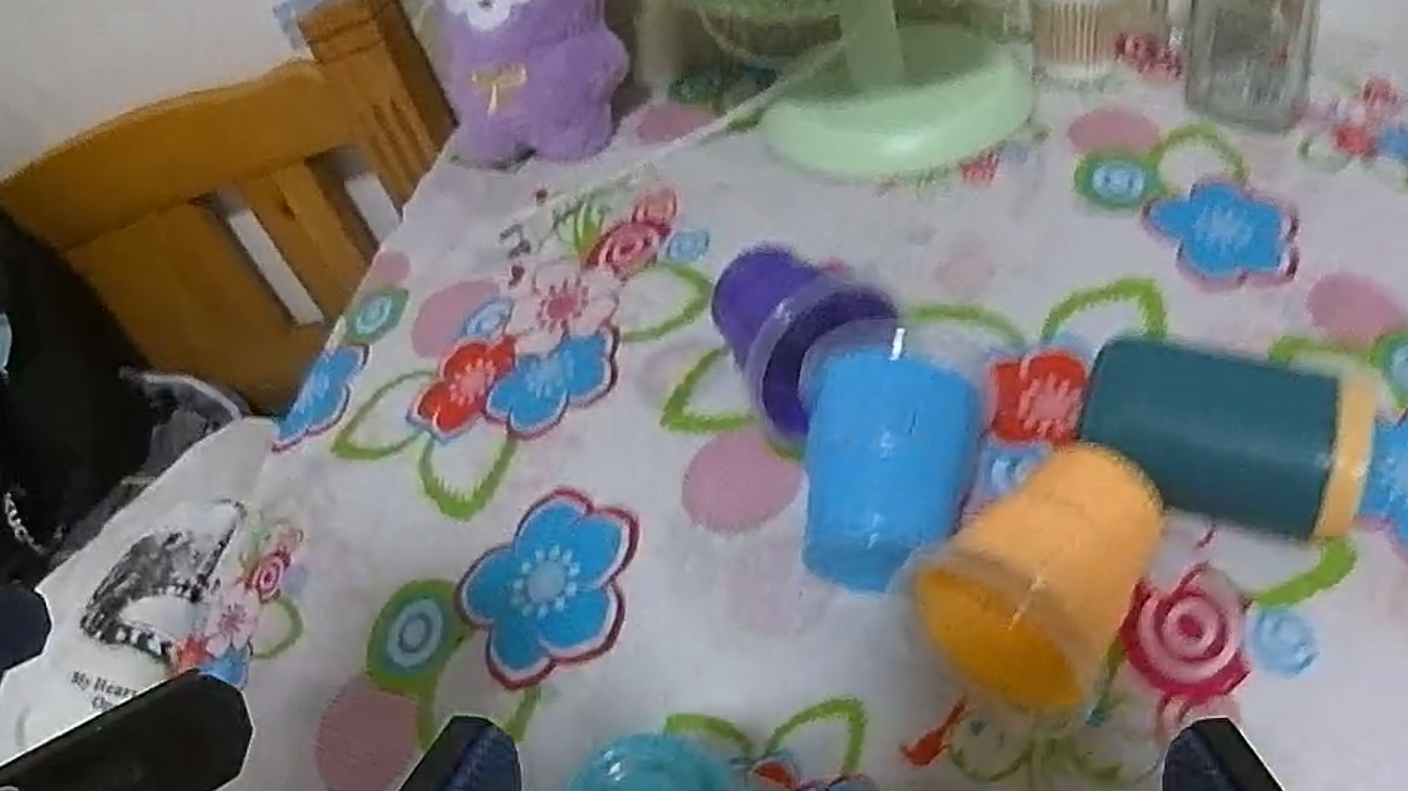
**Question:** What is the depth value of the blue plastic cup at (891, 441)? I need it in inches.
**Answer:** It's 12.6 in away.

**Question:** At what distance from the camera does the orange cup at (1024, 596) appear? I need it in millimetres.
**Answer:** 259 mm or so.

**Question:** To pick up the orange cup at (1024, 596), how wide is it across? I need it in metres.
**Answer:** Close to 0.058 m.

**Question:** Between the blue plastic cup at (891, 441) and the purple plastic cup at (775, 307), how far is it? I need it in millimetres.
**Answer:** ~83 mm

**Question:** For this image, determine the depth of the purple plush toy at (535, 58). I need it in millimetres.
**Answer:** Somewhere near 529 mm.

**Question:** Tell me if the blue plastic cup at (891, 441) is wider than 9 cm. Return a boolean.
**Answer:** False

